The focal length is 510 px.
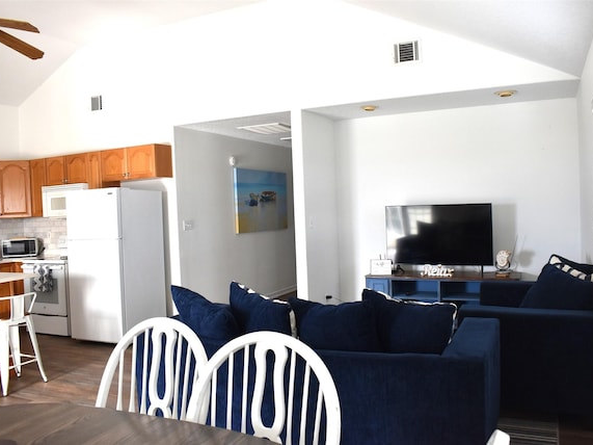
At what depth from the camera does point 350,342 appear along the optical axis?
2.40 m

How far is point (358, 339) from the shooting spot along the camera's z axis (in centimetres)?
240

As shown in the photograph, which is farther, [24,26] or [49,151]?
[49,151]

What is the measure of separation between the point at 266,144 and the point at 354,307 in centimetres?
556

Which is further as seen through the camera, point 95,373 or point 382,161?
point 382,161

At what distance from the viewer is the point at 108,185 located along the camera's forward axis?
247 inches

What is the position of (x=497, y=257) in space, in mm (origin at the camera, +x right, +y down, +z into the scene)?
(2046, 353, 5192)

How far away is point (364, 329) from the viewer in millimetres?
2402

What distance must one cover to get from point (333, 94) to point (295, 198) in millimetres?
1118

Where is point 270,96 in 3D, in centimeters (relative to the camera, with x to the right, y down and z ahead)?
(-27, -132, 536)

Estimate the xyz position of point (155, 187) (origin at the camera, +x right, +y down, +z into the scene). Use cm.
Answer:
(-167, -41, 609)

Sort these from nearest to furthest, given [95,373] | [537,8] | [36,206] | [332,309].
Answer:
[332,309]
[537,8]
[95,373]
[36,206]

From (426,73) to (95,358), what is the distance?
4231mm

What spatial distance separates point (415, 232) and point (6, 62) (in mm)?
5218

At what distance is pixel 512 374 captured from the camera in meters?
3.18

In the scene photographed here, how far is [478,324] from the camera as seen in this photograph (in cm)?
273

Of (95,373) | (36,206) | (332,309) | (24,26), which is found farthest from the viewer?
(36,206)

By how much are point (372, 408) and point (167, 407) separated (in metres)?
0.97

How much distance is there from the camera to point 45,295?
6.05m

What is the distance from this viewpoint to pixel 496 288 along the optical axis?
4.20m

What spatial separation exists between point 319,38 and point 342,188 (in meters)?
1.74

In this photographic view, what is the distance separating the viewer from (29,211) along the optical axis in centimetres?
665

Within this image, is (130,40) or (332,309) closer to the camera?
(332,309)
